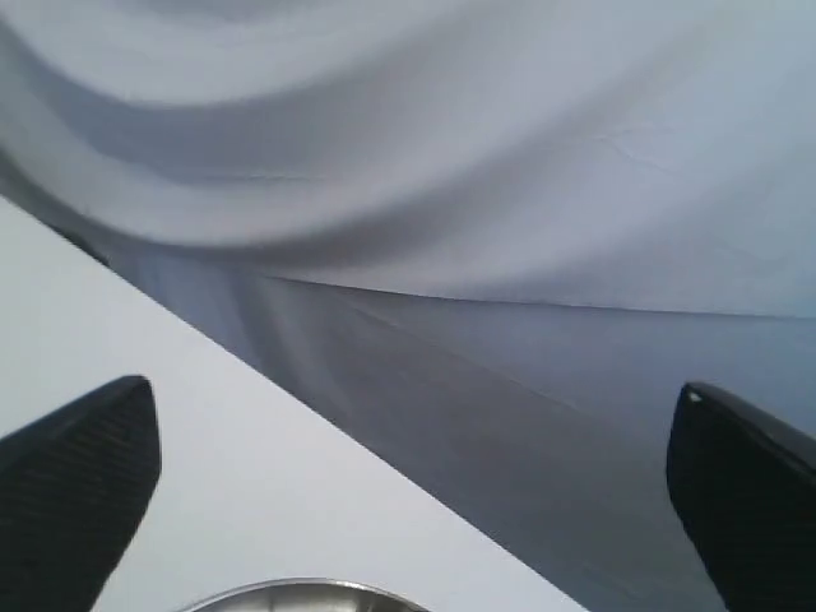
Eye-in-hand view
<question>How far into the scene is the round silver plate seen at (301,589), counting from the camera? Answer in cm.</question>
<answer>37.6 centimeters</answer>
<question>By how much, and which way, is the round silver plate seen at (301,589) off to the side of the gripper? Answer in cm.</question>
<answer>Left: 6.2 centimeters</answer>
<question>How far is the round silver plate seen at (301,589) displaced vertically from the end effector's aim, in the end effector frame? Answer in cm.</question>
<answer>Down: 22.9 centimeters</answer>
